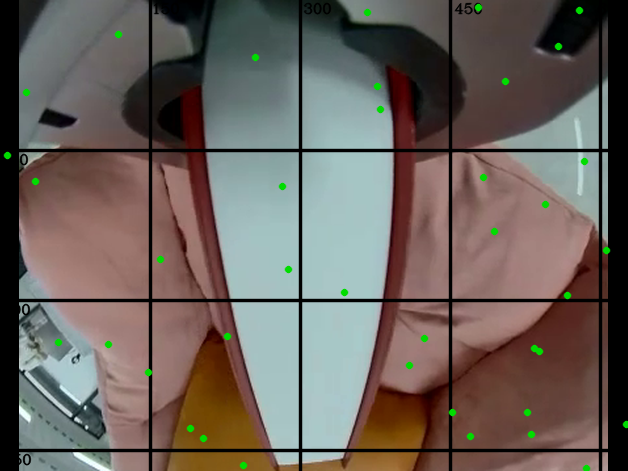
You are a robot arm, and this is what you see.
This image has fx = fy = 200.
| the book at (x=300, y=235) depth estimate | 5.8 centimeters. |
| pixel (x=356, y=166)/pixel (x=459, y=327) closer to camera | Pixel (x=356, y=166). |
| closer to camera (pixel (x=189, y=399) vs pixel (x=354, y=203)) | Pixel (x=354, y=203). |
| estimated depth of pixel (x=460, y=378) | 17.7 centimeters. |
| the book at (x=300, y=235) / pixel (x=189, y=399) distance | 32.7 centimeters. |
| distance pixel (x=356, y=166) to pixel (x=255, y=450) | 30.9 centimeters. |
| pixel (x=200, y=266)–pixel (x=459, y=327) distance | 30.0 centimeters. |
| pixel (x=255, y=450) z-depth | 15.1 centimeters. |
